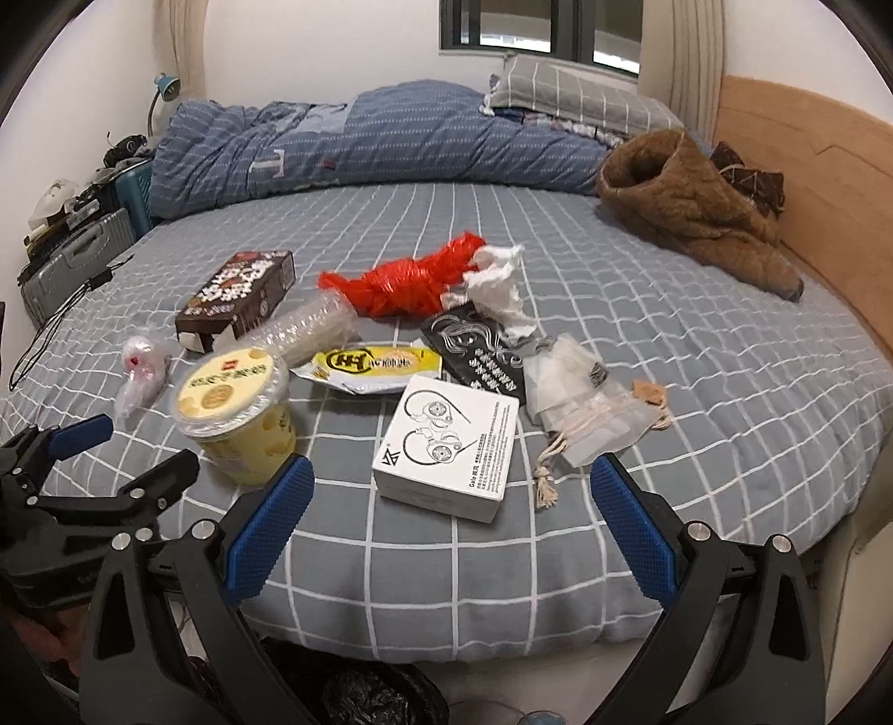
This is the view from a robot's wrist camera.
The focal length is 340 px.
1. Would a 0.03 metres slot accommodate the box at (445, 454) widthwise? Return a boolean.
False
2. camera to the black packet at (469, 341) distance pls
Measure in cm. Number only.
30.4
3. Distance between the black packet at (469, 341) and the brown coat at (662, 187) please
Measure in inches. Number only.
20.1
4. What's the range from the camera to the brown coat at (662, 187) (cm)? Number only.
48.7
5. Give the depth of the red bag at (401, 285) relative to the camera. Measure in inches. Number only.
12.0
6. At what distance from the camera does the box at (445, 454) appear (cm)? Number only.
18.0
